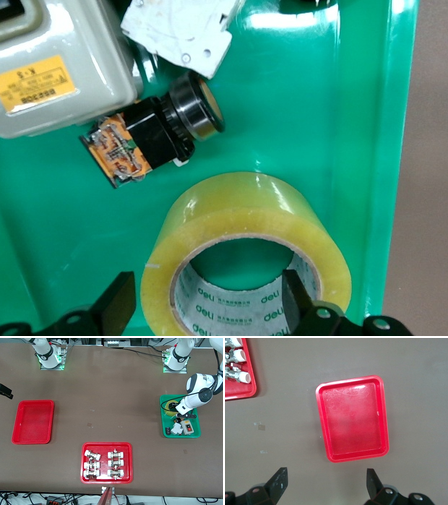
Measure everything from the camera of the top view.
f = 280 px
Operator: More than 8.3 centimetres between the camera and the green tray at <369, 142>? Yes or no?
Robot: yes
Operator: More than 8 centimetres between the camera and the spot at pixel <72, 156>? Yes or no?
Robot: yes
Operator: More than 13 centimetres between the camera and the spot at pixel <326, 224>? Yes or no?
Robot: yes
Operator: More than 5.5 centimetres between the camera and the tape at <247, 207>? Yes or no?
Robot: yes
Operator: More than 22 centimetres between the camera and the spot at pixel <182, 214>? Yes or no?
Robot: no
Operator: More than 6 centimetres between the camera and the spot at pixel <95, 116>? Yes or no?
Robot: yes
